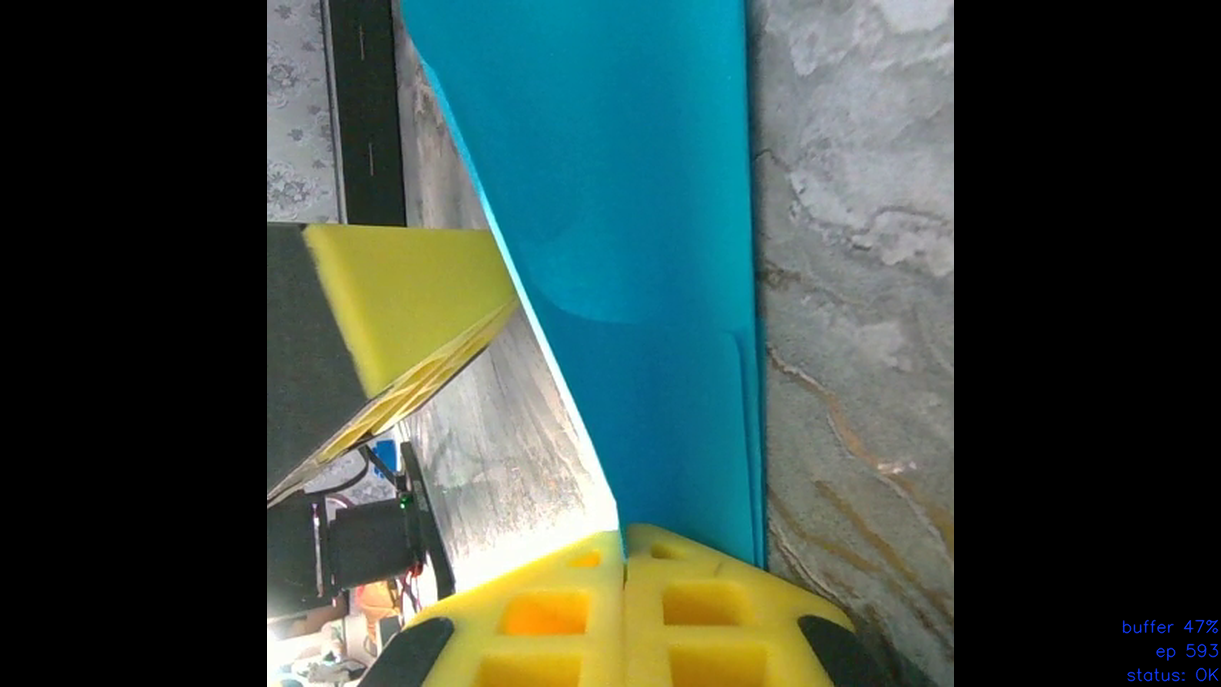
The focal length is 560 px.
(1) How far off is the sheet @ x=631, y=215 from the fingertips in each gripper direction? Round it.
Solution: 0 cm right / 5 cm up / 1 cm forward
